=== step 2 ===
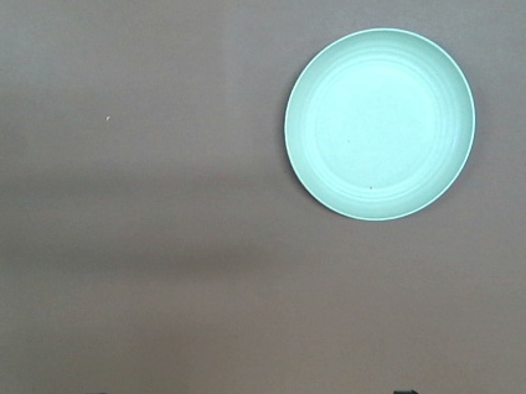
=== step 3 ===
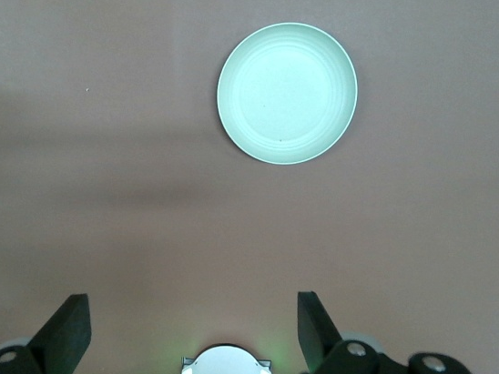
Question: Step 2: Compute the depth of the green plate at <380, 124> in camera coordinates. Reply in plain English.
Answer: Estimated at 58.6 cm.

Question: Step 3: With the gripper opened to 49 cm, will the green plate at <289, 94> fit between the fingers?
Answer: Yes.

